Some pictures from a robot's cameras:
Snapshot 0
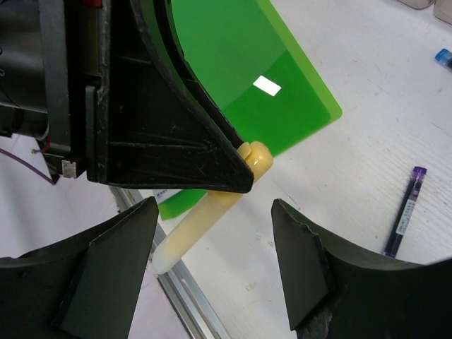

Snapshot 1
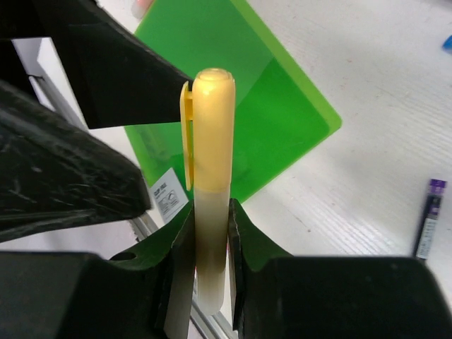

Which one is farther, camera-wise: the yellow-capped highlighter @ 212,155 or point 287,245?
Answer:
Point 287,245, by depth.
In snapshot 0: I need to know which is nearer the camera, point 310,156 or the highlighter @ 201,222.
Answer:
The highlighter @ 201,222 is nearer the lens.
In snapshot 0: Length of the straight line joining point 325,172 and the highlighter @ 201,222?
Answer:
Close to 5.9 inches.
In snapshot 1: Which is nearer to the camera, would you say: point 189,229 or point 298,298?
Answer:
Point 298,298.
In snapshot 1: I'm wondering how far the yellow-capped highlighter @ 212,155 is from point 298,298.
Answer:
Just about 2.7 inches.
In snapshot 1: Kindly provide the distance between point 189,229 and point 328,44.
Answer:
Best guess: 8.8 inches.
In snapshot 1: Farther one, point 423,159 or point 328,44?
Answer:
Looks like point 328,44.
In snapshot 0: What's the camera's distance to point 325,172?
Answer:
Estimated at 10.7 inches.
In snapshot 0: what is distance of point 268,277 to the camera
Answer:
Point 268,277 sits about 11.4 inches away.
